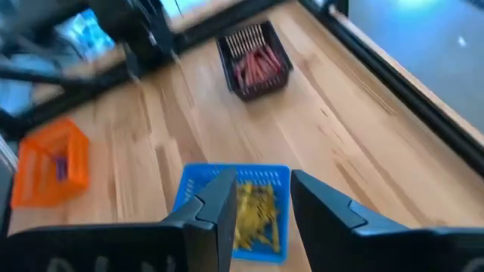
How far do the arm's fingertips sit from the blue basket at pixel column 261, row 174 (inches)? -> Roughly 9 inches
